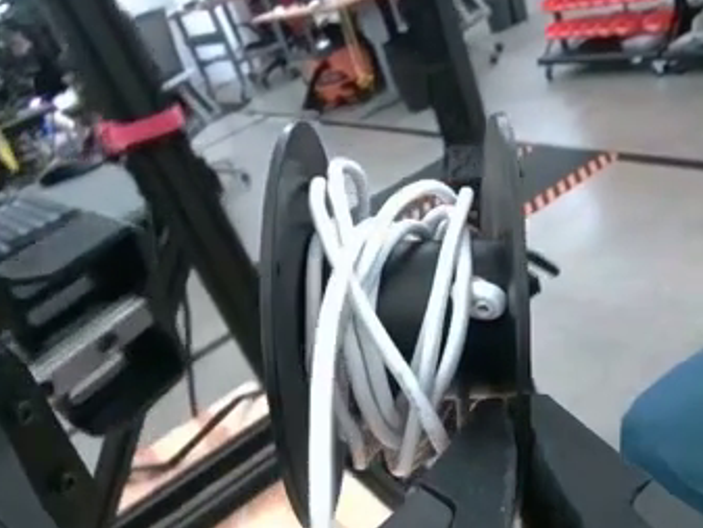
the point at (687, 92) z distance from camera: 298.1 centimetres
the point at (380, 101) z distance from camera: 477.2 centimetres
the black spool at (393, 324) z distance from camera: 12.1 centimetres
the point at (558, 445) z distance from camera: 7.8 centimetres
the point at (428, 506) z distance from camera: 6.5 centimetres
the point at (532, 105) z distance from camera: 363.8 centimetres
